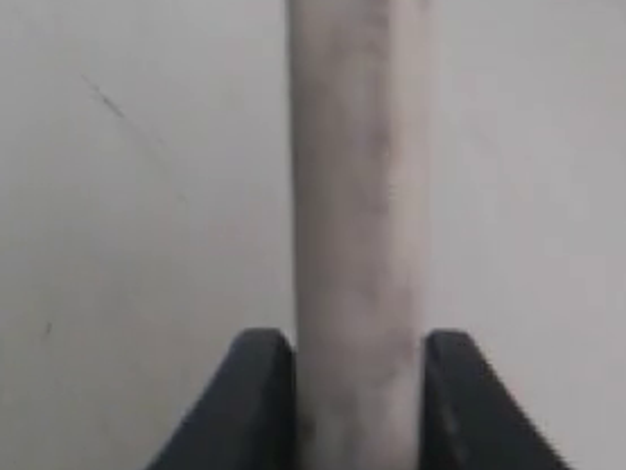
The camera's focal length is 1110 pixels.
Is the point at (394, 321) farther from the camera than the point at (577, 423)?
No.
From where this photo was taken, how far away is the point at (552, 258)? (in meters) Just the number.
0.38
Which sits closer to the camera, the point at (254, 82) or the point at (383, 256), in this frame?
point at (383, 256)
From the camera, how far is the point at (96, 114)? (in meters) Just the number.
0.38
